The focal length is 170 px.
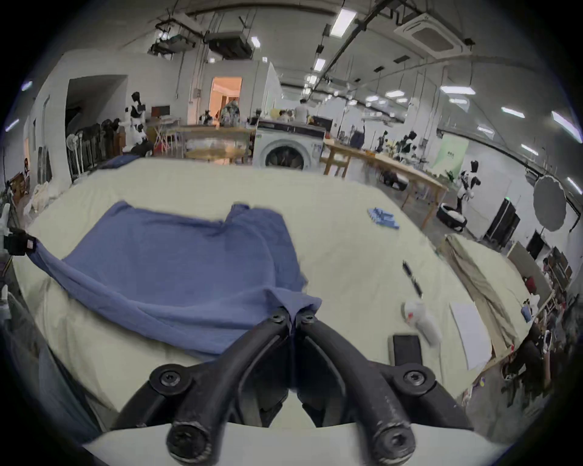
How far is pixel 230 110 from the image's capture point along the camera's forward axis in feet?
4.508

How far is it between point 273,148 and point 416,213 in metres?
2.864

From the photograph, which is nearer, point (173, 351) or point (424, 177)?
point (173, 351)

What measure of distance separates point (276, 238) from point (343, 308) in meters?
0.234

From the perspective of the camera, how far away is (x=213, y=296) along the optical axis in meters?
0.298

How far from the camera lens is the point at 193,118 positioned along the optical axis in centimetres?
461.2

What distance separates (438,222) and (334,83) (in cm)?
710.7

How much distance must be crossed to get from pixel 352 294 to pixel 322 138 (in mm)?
1391

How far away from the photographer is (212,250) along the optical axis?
1.267 feet

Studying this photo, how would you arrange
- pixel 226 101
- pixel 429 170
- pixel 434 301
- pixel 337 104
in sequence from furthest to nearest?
pixel 337 104 > pixel 226 101 > pixel 429 170 > pixel 434 301

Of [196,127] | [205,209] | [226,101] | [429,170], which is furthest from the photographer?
[226,101]

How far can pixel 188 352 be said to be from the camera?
173 millimetres

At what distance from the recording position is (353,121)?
649.1 cm

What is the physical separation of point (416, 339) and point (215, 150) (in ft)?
7.409

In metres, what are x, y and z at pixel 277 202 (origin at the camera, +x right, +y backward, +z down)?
(-0.051, -0.632, -0.113)

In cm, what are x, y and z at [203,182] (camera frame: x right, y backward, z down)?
(-38.7, -67.7, -22.2)

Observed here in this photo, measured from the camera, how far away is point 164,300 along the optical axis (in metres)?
0.260

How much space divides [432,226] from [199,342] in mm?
3496

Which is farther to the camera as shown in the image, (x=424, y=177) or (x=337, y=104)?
(x=337, y=104)

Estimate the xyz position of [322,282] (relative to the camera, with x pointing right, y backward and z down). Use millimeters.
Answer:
(68, -368, 110)

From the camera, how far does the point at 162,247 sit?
1.160ft

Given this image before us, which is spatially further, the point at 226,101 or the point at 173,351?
the point at 226,101

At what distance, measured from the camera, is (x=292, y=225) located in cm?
52.2
